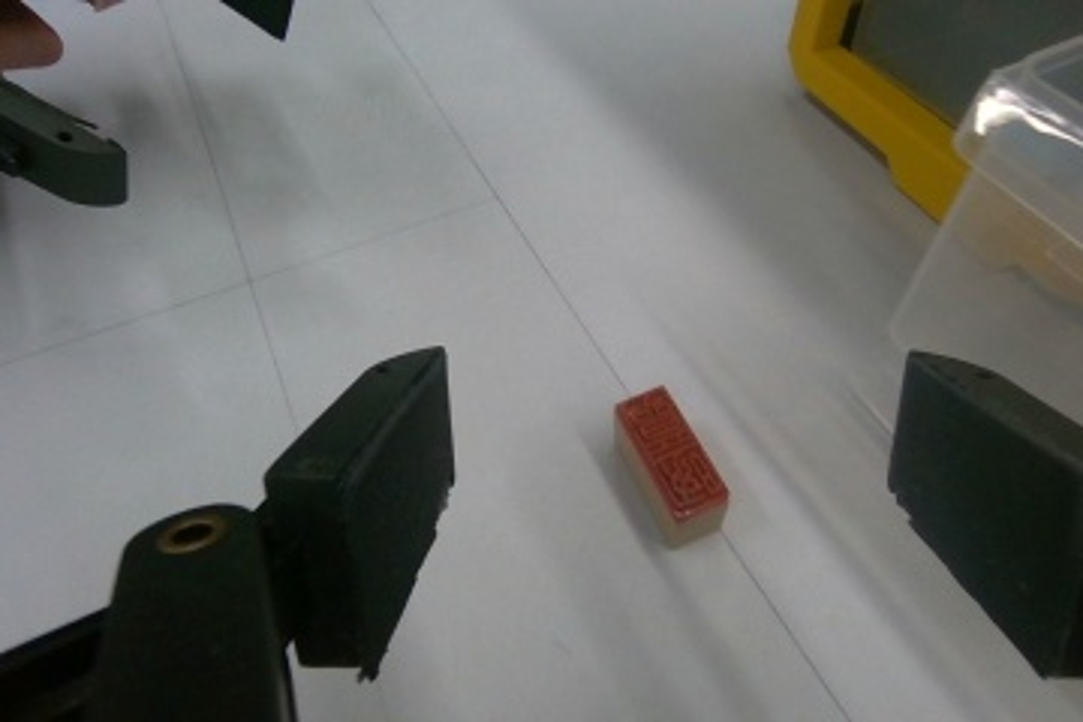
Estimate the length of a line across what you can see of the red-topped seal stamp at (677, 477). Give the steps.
Actual size ≈ 4.0 cm
Edges: (636, 394), (706, 534)
Size in pixels = sqrt((706 - 636)^2 + (534 - 394)^2) = 157 px
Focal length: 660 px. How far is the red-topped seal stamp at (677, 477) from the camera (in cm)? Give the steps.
Depth = focal length * actual size / size in pixels = 660 * 4.0 / 157 = 16.8 cm
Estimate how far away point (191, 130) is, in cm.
27.1
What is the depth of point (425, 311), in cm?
21.9
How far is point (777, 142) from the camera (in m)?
0.274
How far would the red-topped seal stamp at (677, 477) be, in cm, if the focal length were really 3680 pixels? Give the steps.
Depth = focal length * actual size / size in pixels = 3680 * 4.0 / 157 = 93.8 cm
